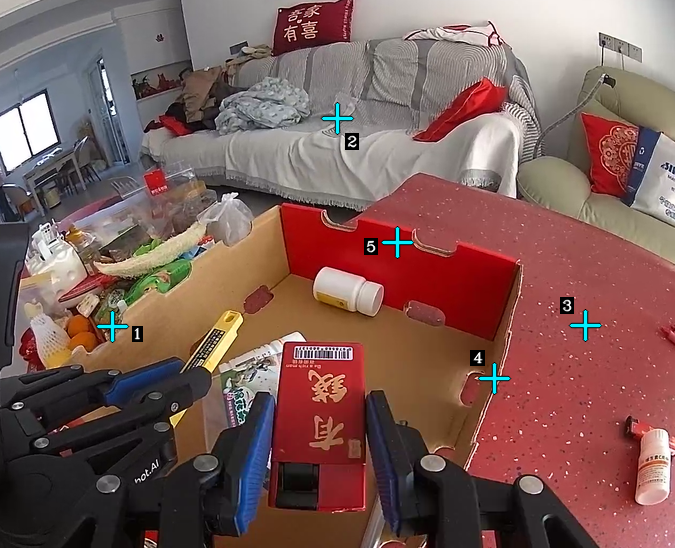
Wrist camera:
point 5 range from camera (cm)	28.5
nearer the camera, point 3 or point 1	point 3
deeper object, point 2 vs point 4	point 2
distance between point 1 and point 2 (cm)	158.0
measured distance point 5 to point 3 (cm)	23.5
